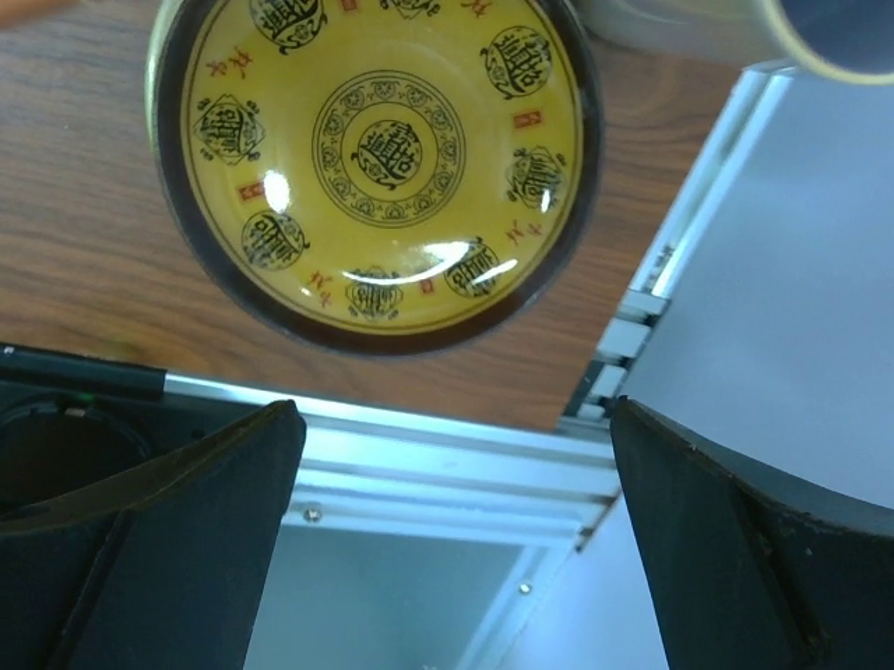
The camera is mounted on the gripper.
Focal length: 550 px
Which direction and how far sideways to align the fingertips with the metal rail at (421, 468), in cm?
2.0 to the left
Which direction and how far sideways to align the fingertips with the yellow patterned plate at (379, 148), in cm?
2.7 to the left
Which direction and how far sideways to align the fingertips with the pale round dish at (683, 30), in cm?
6.1 to the right
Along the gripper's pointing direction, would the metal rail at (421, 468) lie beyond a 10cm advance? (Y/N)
N
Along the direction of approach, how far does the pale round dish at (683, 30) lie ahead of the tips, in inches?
2.9
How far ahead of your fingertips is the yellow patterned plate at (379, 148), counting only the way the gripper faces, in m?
0.097
